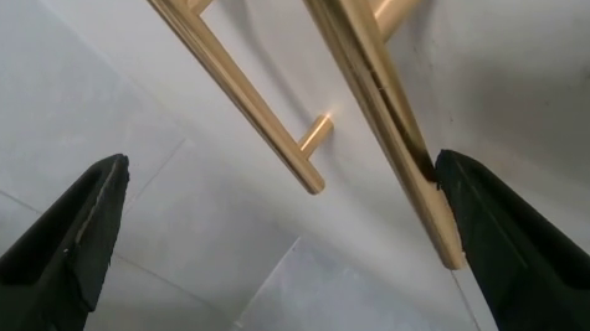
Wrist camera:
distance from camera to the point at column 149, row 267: 63 cm.
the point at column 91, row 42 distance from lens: 42 cm.
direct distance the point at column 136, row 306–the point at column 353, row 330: 36 cm.
